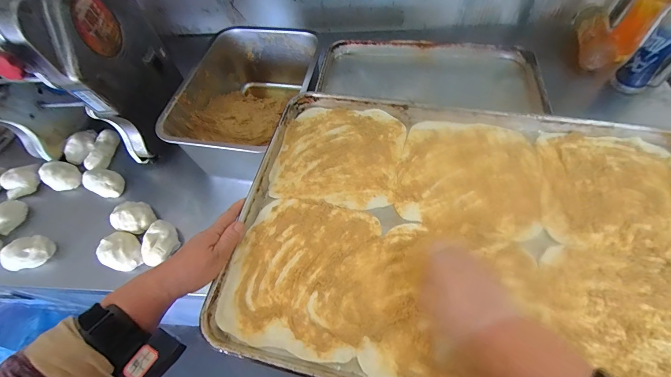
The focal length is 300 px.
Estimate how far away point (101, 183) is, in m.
0.647
